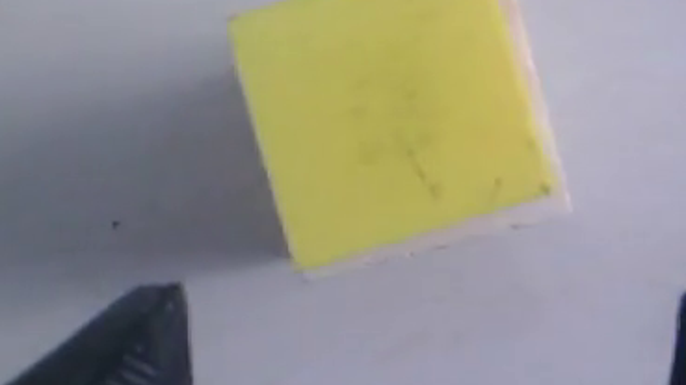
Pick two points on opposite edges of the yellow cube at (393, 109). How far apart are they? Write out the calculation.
Actual size ~ 6.2 cm
Edge pixels: (262, 145), (533, 73)
Size in the image = sqrt((533 - 262)**2 + (145 - 73)**2) = 280 px
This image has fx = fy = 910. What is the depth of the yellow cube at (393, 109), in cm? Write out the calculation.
Depth = focal length * actual size / size in the image = 910 * 6.2 / 280 = 20.1 cm
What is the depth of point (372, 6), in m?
0.202
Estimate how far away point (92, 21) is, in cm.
33.9
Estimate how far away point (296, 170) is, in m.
0.201
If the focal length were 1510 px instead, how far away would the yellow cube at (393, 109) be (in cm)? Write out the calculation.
Depth = focal length * actual size / size in the image = 1510 * 6.2 / 280 = 33.4 cm
